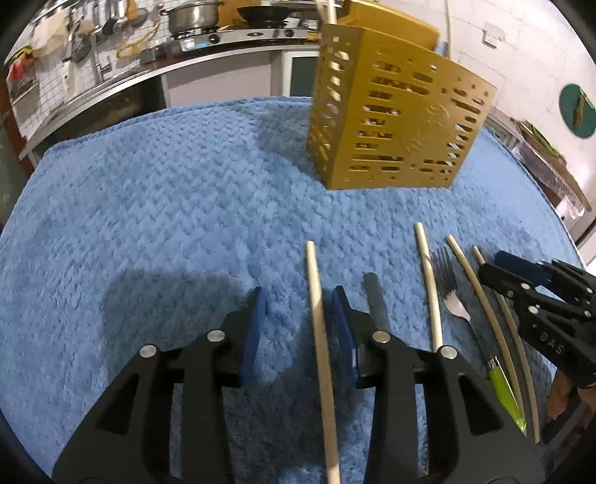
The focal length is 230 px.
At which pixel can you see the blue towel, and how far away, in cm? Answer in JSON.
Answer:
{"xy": [148, 208], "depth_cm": 15.8}

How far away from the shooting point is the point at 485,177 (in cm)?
25.0

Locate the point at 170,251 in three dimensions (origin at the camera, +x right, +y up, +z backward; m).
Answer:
(-0.085, -0.009, -0.138)

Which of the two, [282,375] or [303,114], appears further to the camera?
[303,114]

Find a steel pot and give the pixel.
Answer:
(193, 14)

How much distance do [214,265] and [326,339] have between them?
80 mm

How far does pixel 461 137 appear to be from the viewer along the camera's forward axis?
6.42 inches

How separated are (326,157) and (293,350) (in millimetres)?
145

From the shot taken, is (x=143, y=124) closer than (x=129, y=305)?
No

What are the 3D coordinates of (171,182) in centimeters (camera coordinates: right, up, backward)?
(-11.1, 4.9, -17.7)

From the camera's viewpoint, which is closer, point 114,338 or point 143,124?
point 114,338

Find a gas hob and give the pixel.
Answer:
(238, 35)

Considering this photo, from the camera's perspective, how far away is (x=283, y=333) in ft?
0.380

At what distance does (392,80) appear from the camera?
11.4cm

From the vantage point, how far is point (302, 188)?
18.2 centimetres

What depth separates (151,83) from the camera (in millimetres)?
590

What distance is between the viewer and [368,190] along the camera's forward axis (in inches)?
7.47

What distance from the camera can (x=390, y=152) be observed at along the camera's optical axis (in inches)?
6.43

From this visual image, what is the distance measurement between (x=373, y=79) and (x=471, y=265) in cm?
16.2

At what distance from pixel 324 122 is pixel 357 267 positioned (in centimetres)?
11.5
